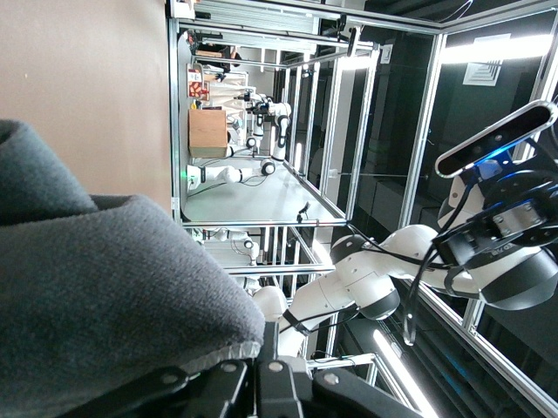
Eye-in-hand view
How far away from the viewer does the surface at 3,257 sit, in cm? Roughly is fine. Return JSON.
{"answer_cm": 11}
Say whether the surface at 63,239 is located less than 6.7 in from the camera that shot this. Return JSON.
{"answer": true}
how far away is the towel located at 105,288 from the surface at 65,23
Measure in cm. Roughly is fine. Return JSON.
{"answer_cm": 40}
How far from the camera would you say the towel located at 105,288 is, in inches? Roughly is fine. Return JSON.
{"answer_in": 5}
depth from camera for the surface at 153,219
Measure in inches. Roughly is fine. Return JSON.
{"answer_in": 5}
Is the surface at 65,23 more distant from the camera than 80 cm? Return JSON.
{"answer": false}
